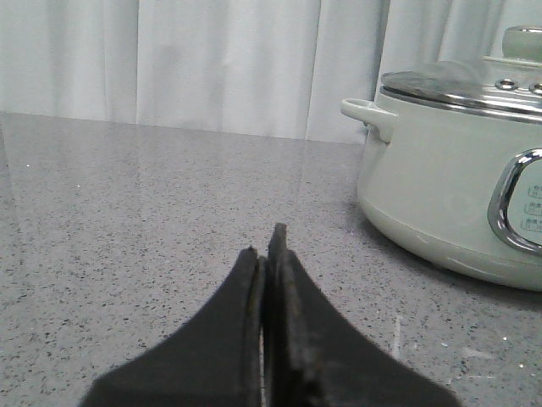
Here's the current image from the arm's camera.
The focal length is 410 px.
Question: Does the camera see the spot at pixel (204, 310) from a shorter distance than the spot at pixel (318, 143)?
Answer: Yes

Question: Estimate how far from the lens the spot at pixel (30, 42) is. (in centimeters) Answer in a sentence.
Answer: The spot at pixel (30, 42) is at a depth of 72.4 cm.

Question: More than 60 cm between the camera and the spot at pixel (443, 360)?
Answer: No

